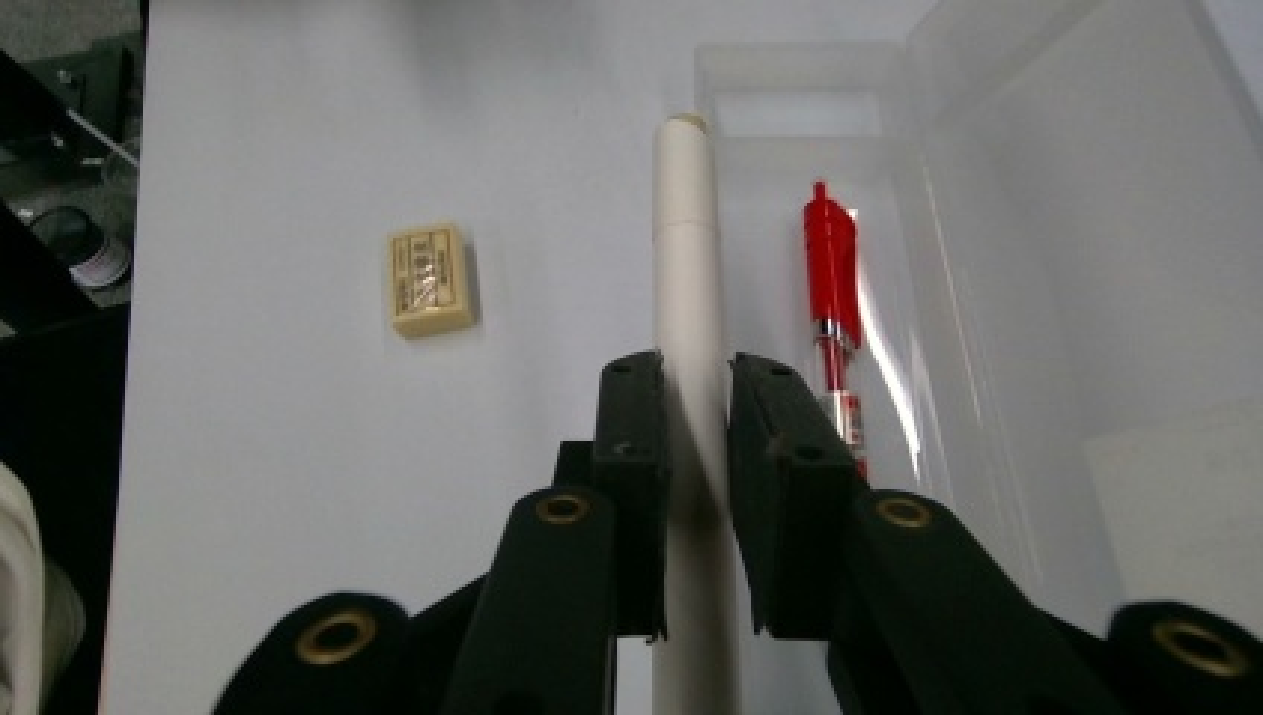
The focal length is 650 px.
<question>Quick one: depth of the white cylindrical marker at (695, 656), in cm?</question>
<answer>roughly 8.2 centimeters</answer>
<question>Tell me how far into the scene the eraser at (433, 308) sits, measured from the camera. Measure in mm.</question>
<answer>roughly 196 millimeters</answer>
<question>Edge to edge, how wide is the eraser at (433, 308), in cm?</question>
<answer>roughly 2.3 centimeters</answer>
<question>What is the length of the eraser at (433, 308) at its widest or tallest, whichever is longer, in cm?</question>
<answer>roughly 3.5 centimeters</answer>
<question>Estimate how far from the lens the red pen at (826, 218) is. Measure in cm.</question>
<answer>roughly 20.6 centimeters</answer>
